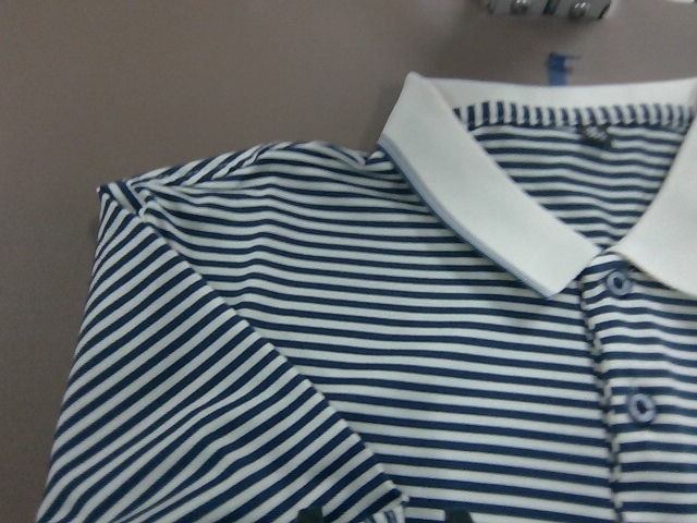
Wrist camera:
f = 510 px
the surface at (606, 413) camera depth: 18 centimeters
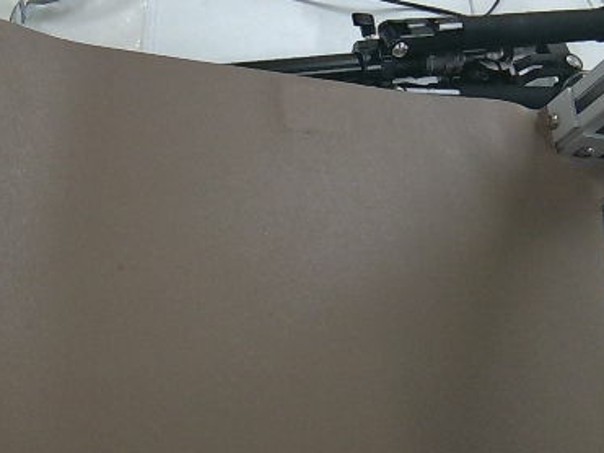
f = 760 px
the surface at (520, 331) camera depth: 39 centimeters
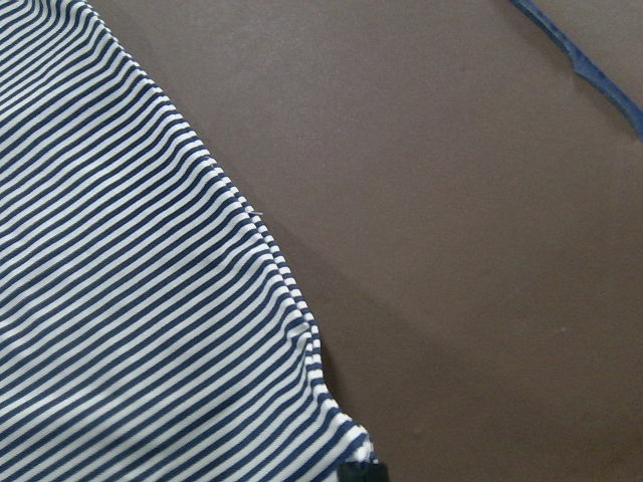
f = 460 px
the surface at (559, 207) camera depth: 21 centimeters
